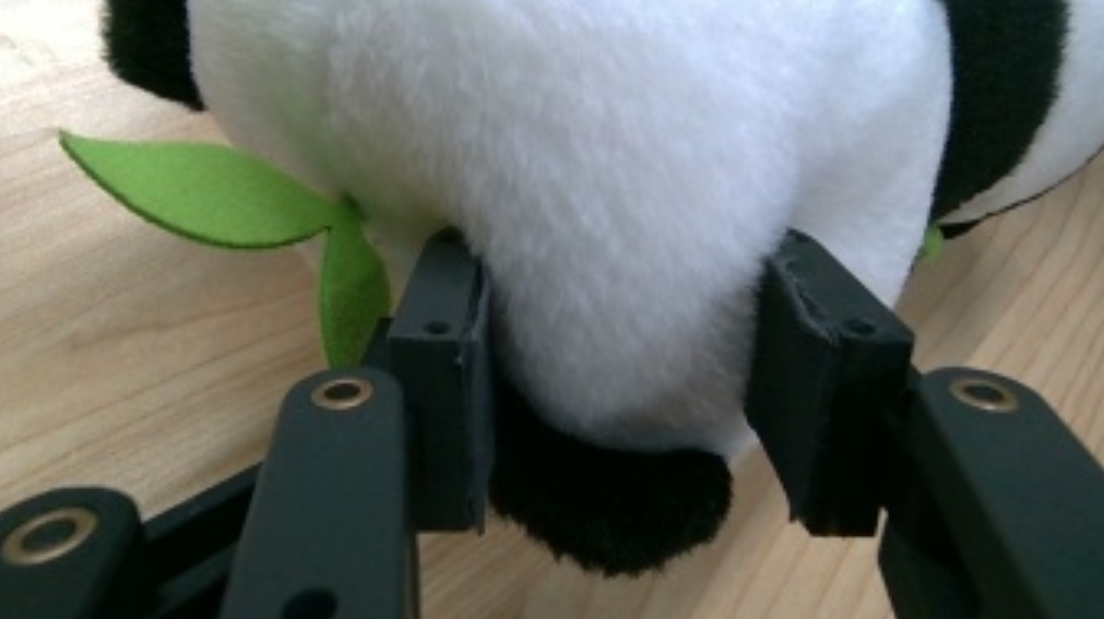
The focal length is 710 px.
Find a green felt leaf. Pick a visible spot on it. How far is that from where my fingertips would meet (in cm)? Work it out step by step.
Where the fingertips would meet: pixel (607, 281), depth ≈ 11.2 cm
Green felt leaf: pixel (352, 270), depth ≈ 11.0 cm
Forward = object depth − fingertip depth = 11.0 − 11.2 = -0.2 cm
Right of the fingertips ≈ -4.0 cm
Down from the fingertips ≈ -0.2 cm
Straight-line distance = √(forward² + right² + down²) = √((-0.2)² + (-4.0)² + (-0.2)²) = 4.0 cm
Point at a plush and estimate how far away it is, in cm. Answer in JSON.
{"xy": [624, 70], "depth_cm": 8.1}
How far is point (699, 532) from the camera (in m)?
0.10
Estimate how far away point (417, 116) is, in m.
0.09
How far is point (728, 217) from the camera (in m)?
0.09
